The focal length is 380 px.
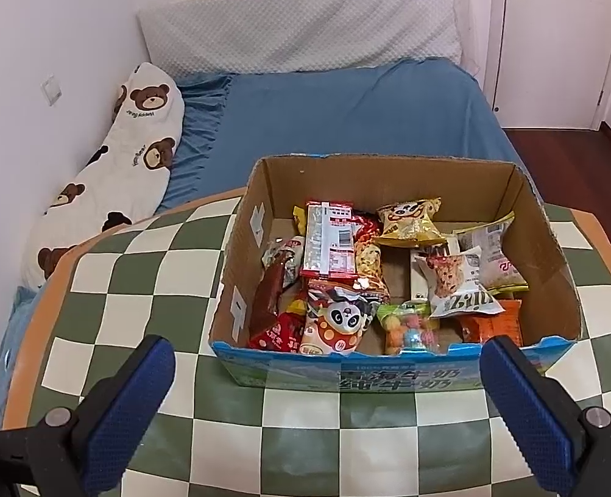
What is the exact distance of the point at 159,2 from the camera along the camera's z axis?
1.423 metres

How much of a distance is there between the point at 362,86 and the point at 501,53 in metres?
0.862

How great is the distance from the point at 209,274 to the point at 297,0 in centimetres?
145.2

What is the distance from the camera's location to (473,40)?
4.873 feet

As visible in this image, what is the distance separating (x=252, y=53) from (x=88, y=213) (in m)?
1.072

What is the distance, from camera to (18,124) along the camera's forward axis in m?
0.870

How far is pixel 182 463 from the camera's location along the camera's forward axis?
1.113 feet

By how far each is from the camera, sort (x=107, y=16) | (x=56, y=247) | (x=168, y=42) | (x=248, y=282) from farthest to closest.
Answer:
(x=168, y=42), (x=107, y=16), (x=56, y=247), (x=248, y=282)

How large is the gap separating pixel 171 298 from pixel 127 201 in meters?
0.788

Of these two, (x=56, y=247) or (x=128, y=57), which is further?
(x=128, y=57)

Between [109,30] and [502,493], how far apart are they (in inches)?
74.08

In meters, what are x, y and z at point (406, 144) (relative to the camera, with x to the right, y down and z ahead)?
(0.326, -0.338, 1.156)

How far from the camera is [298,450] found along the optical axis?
0.343 meters

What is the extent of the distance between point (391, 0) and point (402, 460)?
1686 mm

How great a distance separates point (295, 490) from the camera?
12.67 inches

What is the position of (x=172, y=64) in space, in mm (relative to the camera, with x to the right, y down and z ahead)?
(-679, -900, 1623)

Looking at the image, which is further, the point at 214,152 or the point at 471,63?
the point at 471,63

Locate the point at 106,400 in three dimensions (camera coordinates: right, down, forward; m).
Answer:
(-0.049, 0.038, 0.078)

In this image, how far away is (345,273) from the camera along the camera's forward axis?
40.0 cm

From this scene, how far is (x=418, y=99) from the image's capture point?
4.285 feet

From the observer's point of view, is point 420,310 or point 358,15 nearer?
point 420,310

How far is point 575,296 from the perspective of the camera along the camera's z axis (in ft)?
0.964

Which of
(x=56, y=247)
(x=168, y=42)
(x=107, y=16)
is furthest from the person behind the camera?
(x=168, y=42)
